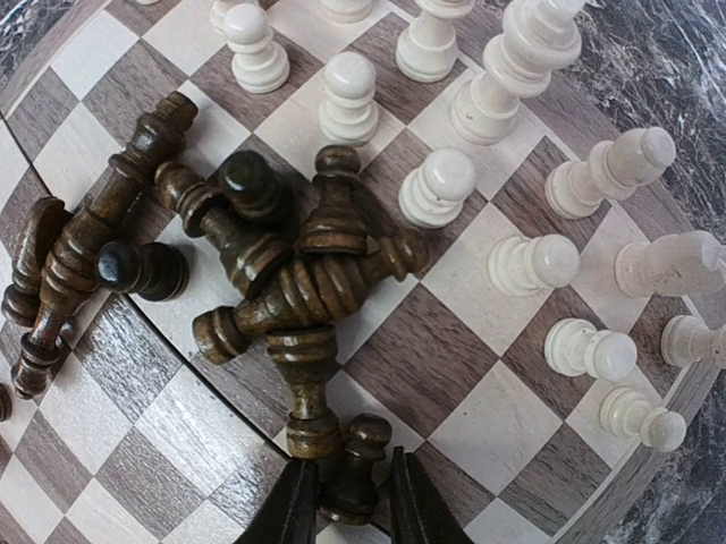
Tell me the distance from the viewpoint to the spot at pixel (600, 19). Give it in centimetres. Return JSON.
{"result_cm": 13.0}
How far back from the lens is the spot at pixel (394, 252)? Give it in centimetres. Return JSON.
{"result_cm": 8.8}
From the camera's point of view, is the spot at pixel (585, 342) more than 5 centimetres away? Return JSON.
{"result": true}
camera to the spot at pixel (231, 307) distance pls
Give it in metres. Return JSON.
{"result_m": 0.090}
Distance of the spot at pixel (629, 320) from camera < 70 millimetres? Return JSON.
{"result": false}
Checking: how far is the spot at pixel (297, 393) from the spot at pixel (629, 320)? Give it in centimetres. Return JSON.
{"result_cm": 10.0}
